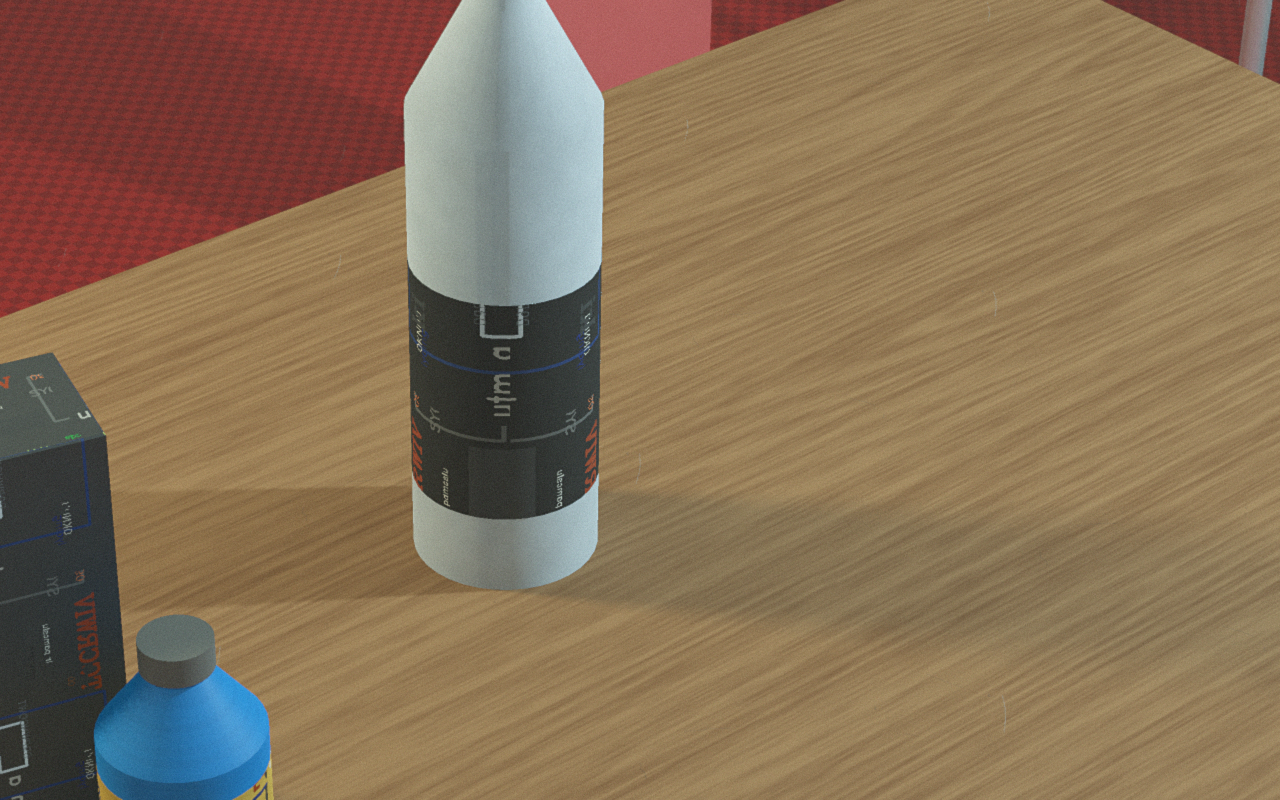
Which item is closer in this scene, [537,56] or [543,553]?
[537,56]

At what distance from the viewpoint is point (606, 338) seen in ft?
5.685

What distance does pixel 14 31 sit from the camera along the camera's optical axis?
11.308ft

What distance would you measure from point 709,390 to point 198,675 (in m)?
0.486

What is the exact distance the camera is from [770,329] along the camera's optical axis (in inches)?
68.64

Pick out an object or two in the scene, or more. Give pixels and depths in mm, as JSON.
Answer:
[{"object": "bottle", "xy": [182, 724], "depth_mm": 1267}]

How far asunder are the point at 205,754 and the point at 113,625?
0.277 feet

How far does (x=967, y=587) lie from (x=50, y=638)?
45.6 centimetres

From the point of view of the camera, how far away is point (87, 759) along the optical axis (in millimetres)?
1352

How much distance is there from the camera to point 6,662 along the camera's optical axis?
1.309 m

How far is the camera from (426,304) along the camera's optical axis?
58.20 inches

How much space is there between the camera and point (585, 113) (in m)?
1.436

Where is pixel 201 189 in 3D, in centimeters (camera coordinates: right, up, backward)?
(-42.1, 20.2, -317.2)

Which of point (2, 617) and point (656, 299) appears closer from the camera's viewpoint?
point (2, 617)

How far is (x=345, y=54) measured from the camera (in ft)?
11.210

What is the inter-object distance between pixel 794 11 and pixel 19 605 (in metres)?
2.314

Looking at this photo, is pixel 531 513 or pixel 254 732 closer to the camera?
pixel 254 732

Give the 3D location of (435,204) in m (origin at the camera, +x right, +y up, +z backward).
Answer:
(-0.089, 0.085, -1.444)
